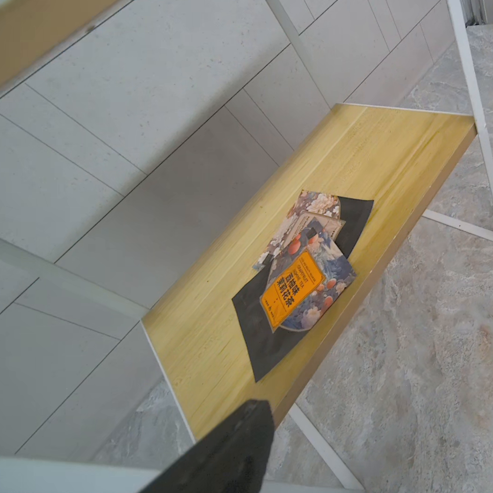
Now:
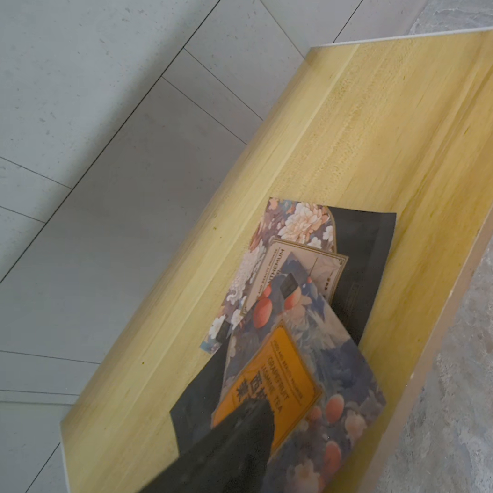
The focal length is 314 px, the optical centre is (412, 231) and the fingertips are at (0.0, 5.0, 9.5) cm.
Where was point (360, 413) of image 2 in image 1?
[344, 282]
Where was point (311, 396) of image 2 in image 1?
[319, 280]
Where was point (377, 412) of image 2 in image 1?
[353, 280]
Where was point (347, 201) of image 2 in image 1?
[348, 194]
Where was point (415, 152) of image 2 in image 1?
[389, 172]
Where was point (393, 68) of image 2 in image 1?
[384, 125]
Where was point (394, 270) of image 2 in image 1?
[369, 228]
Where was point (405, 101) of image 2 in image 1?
[388, 145]
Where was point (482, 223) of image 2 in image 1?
[414, 207]
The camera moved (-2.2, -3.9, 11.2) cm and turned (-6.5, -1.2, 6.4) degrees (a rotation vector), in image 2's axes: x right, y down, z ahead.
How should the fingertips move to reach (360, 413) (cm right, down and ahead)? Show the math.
Same point in image 1: (344, 282)
Lens distortion: small
Corrected for the turn = (344, 282) rotated by (6.5, 1.2, -6.4) degrees = (356, 253)
Shift in y = 253 - 413 = -160 px
Pixels from centre = 253 - 231 = 22 px
Depth = (focal length * move down - pixels from centre * move ahead) / shift = (314 * (-3.9) - 22 * 11.2) / (-160) = (-1224.6 - 246.4) / (-160) = -1471 / (-160) = 9.2 cm
Right of the camera ≈ -1.5 cm
Down from the camera ≈ 5.0 cm
Offset = (right, down, depth) - fingertips = (-1.5, 5.0, 9.2) - (0.0, 5.0, 9.5) = (-1.5, 0.0, -0.3) cm
Is that point where the fingertips would close? yes
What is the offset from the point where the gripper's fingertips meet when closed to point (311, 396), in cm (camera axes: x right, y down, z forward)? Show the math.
Same point in image 1: (319, 280)
Lens distortion: small
Corrected for the turn = (319, 280) rotated by (6.5, 1.2, -6.4) degrees = (331, 253)
Shift in y = 253 - 396 = -143 px
Pixels from centre = 253 - 231 = 22 px
Depth = (focal length * move down - pixels from centre * move ahead) / shift = (314 * (-3.9) - 22 * 11.2) / (-143) = (-1224.6 - 246.4) / (-143) = -1471 / (-143) = 10.3 cm
Right of the camera ≈ -3.3 cm
Down from the camera ≈ 5.0 cm
Offset = (right, down, depth) - fingertips = (-3.3, 5.0, 10.3) - (0.0, 5.0, 9.5) = (-3.3, 0.0, 0.8) cm
Is that point where the fingertips would close? maybe
